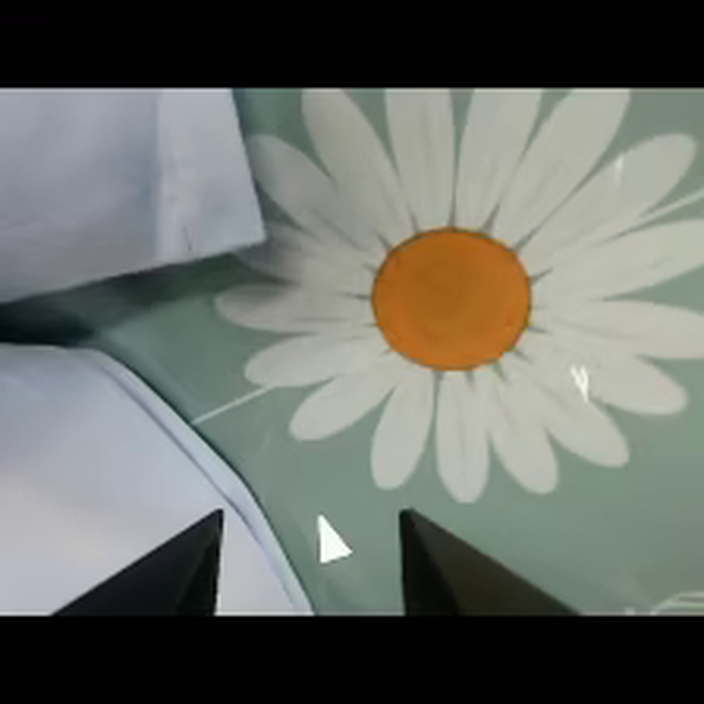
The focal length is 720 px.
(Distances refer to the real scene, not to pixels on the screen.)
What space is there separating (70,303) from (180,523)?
3.27 inches

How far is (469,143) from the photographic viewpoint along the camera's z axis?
17.3 cm

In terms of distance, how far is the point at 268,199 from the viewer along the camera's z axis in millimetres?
192

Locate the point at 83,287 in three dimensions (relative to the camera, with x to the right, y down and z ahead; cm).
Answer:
(-6.8, -3.2, 21.9)

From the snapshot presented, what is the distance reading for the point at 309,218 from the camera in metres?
0.192

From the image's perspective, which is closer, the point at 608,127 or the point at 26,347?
the point at 608,127

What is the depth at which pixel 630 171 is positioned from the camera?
6.62 inches

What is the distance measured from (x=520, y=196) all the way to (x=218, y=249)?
0.080 m

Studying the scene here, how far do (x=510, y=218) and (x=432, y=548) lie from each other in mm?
84

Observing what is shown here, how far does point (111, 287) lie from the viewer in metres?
0.217

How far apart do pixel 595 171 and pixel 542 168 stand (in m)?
0.012

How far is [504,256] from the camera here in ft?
0.606

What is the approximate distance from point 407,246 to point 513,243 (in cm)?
2.7

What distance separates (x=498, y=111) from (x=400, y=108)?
23 millimetres

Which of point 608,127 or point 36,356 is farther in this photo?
point 36,356

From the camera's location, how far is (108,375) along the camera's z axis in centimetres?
23.0

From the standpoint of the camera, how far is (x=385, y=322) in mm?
202

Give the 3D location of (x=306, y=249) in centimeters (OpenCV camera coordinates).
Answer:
(0.0, -3.9, 19.7)

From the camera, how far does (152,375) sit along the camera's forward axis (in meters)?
0.232

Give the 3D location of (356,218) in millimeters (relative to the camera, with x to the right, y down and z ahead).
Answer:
(13, -45, 189)
